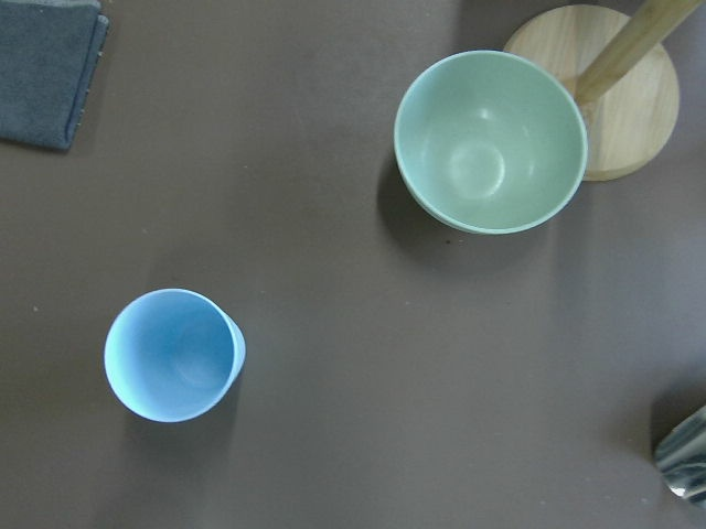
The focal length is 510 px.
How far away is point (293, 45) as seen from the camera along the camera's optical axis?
42.3 cm

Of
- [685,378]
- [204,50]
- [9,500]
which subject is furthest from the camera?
[204,50]

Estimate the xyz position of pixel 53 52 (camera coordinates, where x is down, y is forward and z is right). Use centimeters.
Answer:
(-16.8, 40.4, -23.9)

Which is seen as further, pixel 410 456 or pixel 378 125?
pixel 378 125

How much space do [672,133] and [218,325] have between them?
39.7cm

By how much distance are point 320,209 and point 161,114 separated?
0.150 meters

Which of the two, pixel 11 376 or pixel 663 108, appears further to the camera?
pixel 663 108

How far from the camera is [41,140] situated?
1.289 ft

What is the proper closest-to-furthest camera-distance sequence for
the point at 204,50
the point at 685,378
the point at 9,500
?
1. the point at 9,500
2. the point at 685,378
3. the point at 204,50

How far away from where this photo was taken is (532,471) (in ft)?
1.222

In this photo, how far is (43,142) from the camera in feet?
1.291

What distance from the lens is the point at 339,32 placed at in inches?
16.77

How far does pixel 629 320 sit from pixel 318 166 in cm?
26.9

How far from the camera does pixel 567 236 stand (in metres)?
0.403

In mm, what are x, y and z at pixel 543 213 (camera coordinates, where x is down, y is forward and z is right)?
(-34, 352, 130)

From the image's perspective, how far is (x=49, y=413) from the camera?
1.213 ft

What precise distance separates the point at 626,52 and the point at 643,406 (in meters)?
0.255

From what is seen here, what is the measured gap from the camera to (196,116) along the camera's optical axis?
410 mm

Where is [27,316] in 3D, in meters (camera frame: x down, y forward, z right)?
(0.040, 0.381, -0.245)

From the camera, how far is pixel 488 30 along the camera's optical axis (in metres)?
0.431

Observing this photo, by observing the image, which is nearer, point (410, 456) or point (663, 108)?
point (410, 456)

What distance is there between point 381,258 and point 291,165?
103mm

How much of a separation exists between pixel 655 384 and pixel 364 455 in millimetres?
226
